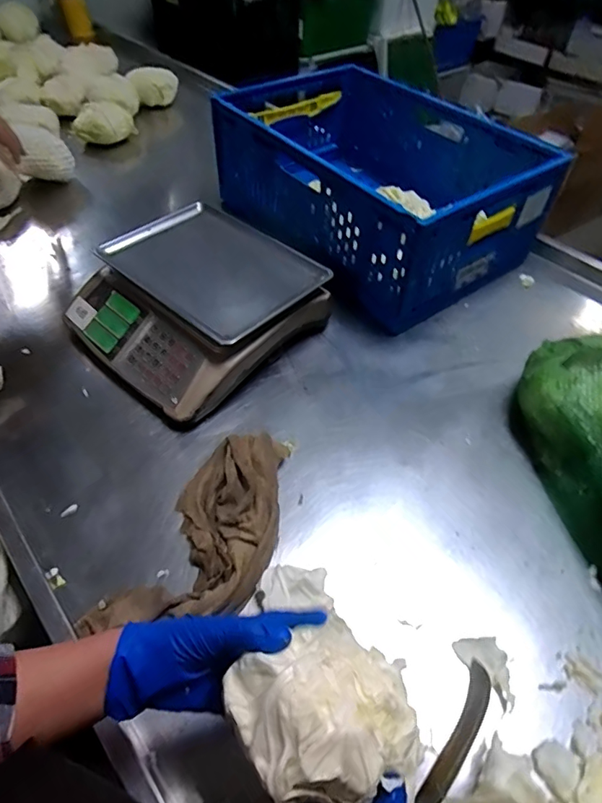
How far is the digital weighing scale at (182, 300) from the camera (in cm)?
79.6
